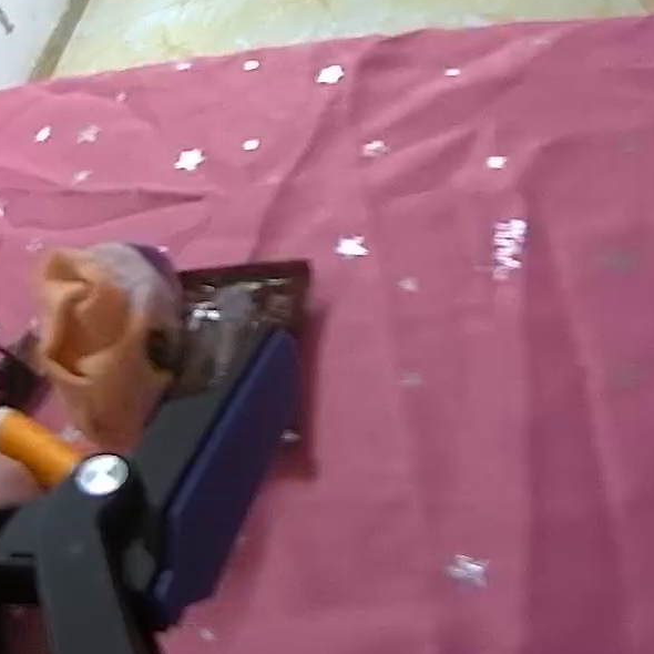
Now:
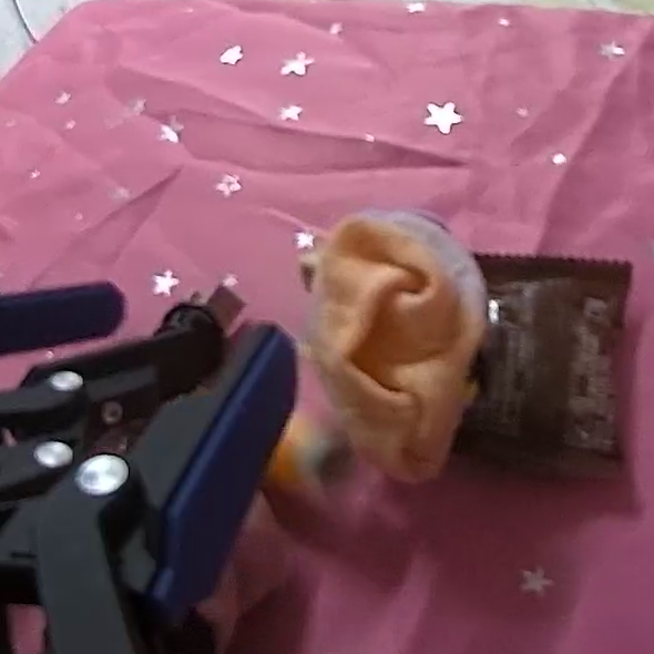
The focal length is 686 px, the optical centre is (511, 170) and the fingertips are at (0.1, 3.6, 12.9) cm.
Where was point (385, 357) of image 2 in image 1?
[77, 352]
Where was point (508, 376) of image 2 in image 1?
[195, 364]
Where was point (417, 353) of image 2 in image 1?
[95, 346]
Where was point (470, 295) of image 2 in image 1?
[140, 297]
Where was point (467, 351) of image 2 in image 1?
[132, 341]
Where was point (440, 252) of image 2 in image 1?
[123, 267]
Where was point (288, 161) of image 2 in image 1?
[77, 218]
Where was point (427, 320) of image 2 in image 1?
[98, 320]
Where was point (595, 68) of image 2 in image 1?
[315, 93]
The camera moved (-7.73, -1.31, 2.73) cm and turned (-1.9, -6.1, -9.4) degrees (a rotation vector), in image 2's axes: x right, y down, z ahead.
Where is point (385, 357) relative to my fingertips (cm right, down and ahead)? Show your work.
Same point in image 1: (77, 352)
Lens distortion: too large to triangulate
Estimated depth ≈ 13.3 cm
Right of the camera ≈ -2.5 cm
Down from the camera ≈ 3.8 cm
Offset = (right, down, depth) - fingertips = (-2.5, 3.8, 13.3) - (0.1, 3.6, 12.9) = (-2.6, 0.2, 0.4) cm
Would closing now pinch that exact spot? maybe
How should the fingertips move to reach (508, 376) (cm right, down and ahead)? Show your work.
Same point in image 1: (195, 364)
Lens distortion: too large to triangulate
Estimated depth ≈ 16.0 cm
Right of the camera ≈ -0.1 cm
Down from the camera ≈ 5.0 cm
Offset = (right, down, depth) - fingertips = (-0.1, 5.0, 16.0) - (0.1, 3.6, 12.9) = (-0.2, 1.4, 3.1) cm
Would closing now pinch that exact spot? no
